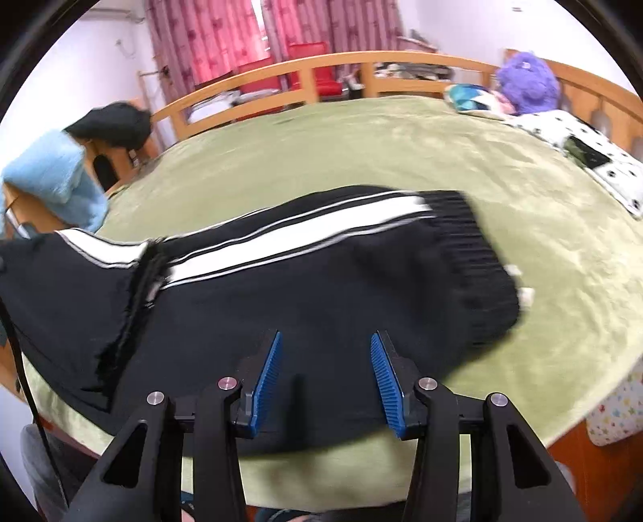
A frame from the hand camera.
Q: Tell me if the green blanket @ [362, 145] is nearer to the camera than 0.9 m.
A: yes
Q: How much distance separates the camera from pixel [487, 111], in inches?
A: I'd say 26.3 in.
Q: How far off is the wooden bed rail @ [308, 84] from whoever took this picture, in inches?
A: That's 33.6 in.
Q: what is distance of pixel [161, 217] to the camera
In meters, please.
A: Estimated at 0.439 m.
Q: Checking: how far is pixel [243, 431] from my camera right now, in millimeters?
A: It's about 62 mm away.
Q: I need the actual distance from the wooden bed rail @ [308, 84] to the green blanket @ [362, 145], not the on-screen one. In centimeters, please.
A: ~66.5 cm
